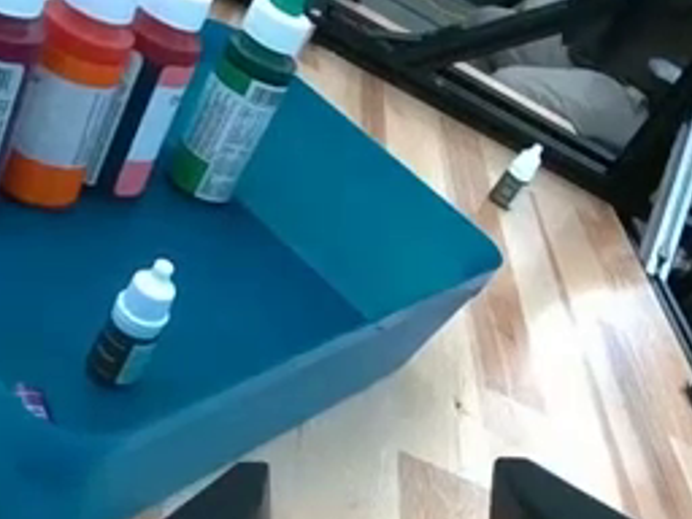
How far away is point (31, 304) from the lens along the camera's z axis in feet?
1.028

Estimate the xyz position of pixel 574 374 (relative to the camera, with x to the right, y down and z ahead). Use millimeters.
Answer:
(128, 65, 494)

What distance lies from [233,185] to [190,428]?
22.5cm

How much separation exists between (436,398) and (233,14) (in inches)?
15.56

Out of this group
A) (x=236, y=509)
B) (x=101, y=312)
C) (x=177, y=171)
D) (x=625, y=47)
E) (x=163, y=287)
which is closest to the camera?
(x=236, y=509)

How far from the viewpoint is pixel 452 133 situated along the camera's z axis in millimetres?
733

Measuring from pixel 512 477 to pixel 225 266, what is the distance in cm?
31.2

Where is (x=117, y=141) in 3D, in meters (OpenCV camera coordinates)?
(-0.098, -0.049, 0.376)

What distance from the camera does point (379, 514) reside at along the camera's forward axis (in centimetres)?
32.0

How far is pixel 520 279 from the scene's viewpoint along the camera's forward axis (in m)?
0.563

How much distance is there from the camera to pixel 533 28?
2.389 ft

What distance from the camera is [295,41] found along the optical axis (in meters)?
0.401

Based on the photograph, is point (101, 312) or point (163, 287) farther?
point (101, 312)

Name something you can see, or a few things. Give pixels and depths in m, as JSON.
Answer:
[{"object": "tray", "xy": [136, 439], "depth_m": 0.204}]

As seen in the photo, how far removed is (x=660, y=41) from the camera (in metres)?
0.583

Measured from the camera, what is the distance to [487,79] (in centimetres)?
81.3

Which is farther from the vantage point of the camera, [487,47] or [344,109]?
[487,47]

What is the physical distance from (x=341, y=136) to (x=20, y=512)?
0.262m
